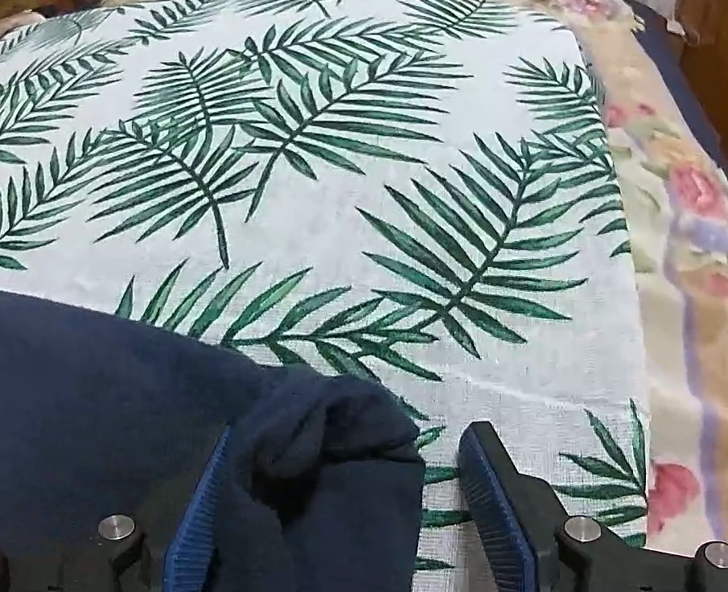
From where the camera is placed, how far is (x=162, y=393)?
0.12 m

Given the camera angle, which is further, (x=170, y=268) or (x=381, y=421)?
(x=170, y=268)

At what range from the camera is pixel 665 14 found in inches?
60.37

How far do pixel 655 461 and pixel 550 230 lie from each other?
328mm

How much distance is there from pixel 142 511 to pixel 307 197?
0.426 feet

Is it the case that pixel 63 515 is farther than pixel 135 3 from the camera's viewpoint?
No

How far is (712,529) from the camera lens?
0.32 m

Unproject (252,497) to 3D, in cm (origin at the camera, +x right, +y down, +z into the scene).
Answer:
(-2.5, 4.6, 10.5)

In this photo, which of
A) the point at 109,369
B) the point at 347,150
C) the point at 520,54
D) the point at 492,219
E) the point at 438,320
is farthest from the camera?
the point at 520,54

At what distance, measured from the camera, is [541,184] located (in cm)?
18.2

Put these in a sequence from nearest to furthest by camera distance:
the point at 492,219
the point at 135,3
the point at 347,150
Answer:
the point at 492,219 → the point at 347,150 → the point at 135,3

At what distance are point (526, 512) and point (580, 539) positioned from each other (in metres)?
0.01

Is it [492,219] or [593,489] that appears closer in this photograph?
[593,489]

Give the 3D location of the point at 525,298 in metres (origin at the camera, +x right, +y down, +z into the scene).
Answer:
(0.051, 0.001, 0.151)

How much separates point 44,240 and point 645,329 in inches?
19.45

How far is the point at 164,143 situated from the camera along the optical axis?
0.678 ft

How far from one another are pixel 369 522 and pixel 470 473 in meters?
0.03

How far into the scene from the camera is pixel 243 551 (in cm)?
9.6

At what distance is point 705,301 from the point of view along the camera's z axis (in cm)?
45.9

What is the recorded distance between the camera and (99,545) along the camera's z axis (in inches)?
2.52

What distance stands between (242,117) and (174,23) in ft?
0.52

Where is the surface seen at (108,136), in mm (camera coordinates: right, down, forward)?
(-127, -81, 215)

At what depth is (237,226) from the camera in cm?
17.3
